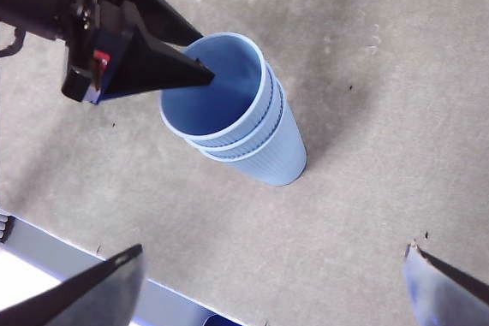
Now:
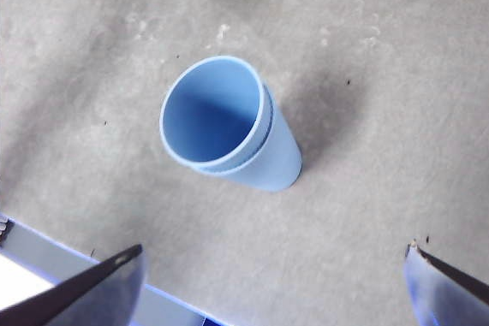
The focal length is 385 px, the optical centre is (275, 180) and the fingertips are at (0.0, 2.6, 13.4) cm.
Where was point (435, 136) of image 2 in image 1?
[433, 137]
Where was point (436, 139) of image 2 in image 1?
[434, 141]
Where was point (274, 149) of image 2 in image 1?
[280, 141]
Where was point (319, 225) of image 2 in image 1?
[322, 222]
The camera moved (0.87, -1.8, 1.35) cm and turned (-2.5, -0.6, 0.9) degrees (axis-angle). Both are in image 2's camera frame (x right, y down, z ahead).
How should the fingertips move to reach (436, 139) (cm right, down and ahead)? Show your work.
Match in image 1: (434, 141)
Lens distortion: small
Corrected for the turn = (434, 141) rotated by (2.5, 0.6, -0.9) degrees = (439, 121)
Parallax in y = 121 - 139 = -18 px
Pixels from centre = 121 - 180 = -59 px
Depth = (focal length · move down - pixels from centre · move ahead) / parallax = (385 · (-1.8) - (-59) · 1.35) / (-18) = (-693 - (-79.65)) / (-18) = -613.35 / (-18) = 34.1 cm
Right of the camera ≈ 14.1 cm
Down from the camera ≈ -3.6 cm
Offset = (right, down, depth) - fingertips = (14.1, -3.6, 34.1) - (0.0, 2.6, 13.4) = (14.1, -6.2, 20.7) cm
Would closing now pinch that exact spot? no
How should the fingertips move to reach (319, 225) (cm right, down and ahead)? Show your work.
Match in image 1: (322, 222)
Lens distortion: small
Corrected for the turn = (322, 222) rotated by (2.5, 0.6, -0.9) degrees = (326, 204)
Parallax in y = 204 - 225 = -21 px
Pixels from centre = 204 - 180 = 24 px
Depth = (focal length · move down - pixels from centre · move ahead) / parallax = (385 · (-1.8) - 24 · 1.35) / (-21) = (-693 - 32.4) / (-21) = -725.4 / (-21) = 34.5 cm
Right of the camera = (x - centre x) · depth / focal length = (319 - 275) · 34.5 / 385 = 3.9 cm
Down from the camera = (y - centre y) · depth / focal length = (225 - 180) · 34.5 / 385 = 4.0 cm
Offset = (right, down, depth) - fingertips = (3.9, 4.0, 34.5) - (0.0, 2.6, 13.4) = (3.9, 1.4, 21.1) cm
Would closing now pinch that exact spot? no
